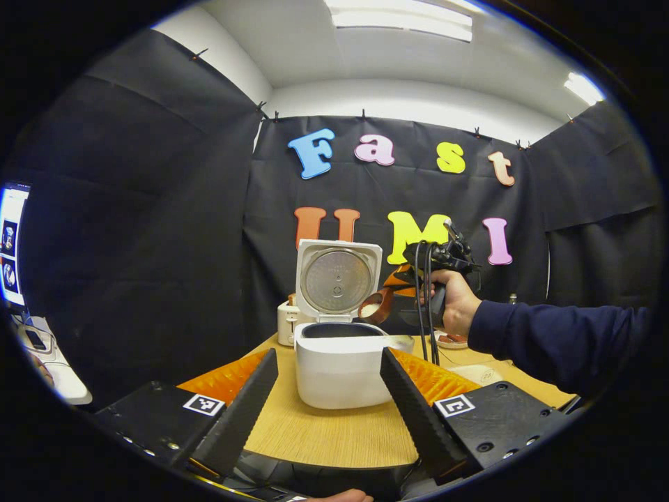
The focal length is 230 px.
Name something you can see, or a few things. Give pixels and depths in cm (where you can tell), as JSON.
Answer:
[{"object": "wooden spoon", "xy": [372, 305]}, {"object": "white holder", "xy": [287, 321], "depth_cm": 67.7}, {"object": "white rice cooker", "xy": [339, 369], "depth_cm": 31.1}, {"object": "screen", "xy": [10, 243]}]

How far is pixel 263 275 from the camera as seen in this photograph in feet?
3.414

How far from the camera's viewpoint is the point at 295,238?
3.501 feet

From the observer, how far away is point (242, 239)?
103.5 cm

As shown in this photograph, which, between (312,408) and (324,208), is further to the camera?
(324,208)

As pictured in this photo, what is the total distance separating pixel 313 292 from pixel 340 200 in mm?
663

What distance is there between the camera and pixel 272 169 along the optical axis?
1.090m

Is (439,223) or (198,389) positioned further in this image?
(439,223)

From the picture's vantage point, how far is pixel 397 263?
1045mm

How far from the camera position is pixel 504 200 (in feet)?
3.333

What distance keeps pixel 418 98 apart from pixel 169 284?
194.3cm

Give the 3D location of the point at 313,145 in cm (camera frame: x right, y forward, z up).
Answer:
(-11.8, 111.8, 67.3)

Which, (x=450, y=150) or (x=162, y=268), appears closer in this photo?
(x=162, y=268)

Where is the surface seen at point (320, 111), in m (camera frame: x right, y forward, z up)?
(-0.099, 1.187, 1.032)

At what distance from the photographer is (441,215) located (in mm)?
1063

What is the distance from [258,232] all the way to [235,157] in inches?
17.59

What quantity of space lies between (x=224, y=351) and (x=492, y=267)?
1444 millimetres

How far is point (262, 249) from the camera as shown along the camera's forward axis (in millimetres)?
1029
